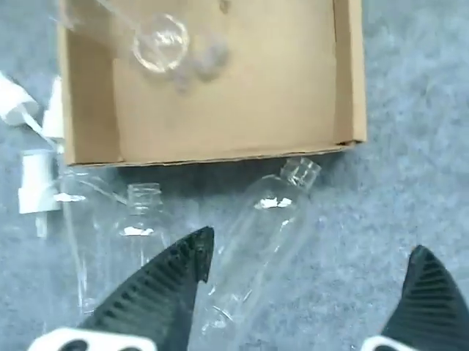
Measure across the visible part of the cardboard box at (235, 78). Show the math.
Physical size ≈ 15.2 cm
Endpoints: (63, 88), (363, 71)
Size in pixels = √((363 − 63)² + (88 − 71)²) = 300 px
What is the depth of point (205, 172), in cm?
20.5
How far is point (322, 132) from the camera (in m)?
0.188
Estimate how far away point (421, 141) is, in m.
0.178
